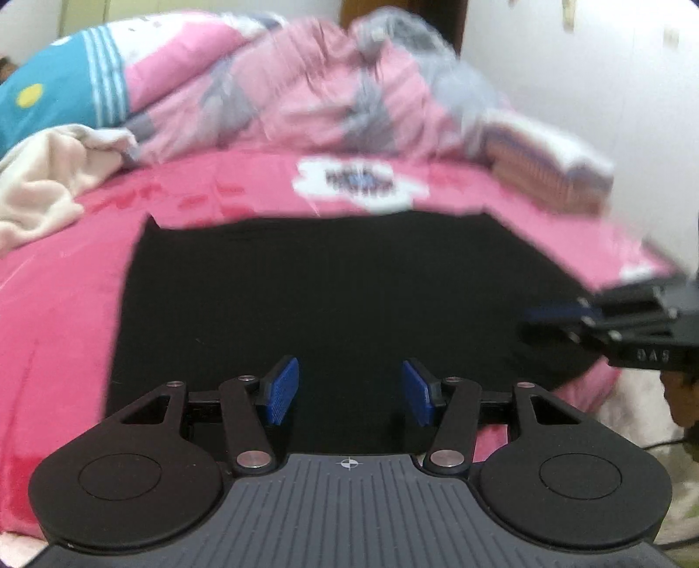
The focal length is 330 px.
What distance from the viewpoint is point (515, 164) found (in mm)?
656

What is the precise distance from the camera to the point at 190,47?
20.12 inches

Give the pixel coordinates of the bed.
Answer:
(56, 306)

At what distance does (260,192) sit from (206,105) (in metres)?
0.30

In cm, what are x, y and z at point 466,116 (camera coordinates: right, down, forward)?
(28.9, -43.0, 69.8)

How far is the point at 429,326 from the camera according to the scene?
239 mm

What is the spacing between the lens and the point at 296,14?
5.879 feet

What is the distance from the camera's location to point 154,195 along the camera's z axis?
414 mm

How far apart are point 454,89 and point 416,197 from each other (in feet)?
1.55

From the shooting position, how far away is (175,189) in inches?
17.31

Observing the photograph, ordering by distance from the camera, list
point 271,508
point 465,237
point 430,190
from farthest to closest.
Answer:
point 430,190 → point 465,237 → point 271,508

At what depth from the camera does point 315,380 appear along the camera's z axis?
18.8cm

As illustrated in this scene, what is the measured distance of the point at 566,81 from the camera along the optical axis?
3.706 feet

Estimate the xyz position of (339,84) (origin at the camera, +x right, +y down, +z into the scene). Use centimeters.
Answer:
(-2.5, -49.0, 67.7)

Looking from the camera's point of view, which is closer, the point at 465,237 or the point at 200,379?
the point at 200,379

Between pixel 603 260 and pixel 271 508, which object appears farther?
pixel 603 260

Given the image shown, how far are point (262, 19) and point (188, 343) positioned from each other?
87.9 cm

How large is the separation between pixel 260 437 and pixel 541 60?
199.1cm
